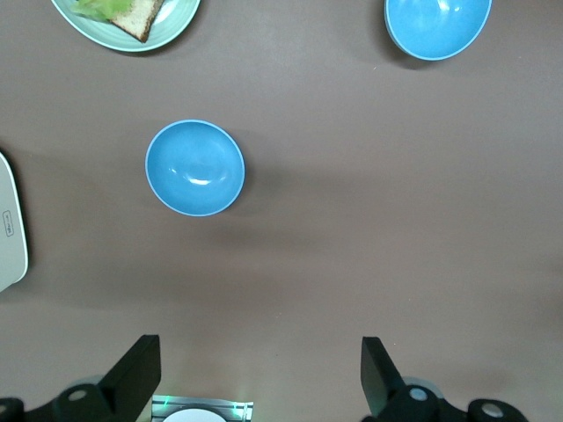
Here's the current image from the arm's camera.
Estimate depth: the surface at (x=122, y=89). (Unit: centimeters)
47.4 cm
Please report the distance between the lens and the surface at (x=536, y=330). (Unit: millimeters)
651 mm
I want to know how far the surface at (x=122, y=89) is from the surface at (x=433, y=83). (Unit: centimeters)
44.4 cm
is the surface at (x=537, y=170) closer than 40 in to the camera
Yes
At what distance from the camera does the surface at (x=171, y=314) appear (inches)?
23.4 in
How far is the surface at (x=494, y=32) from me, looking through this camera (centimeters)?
47.6 cm
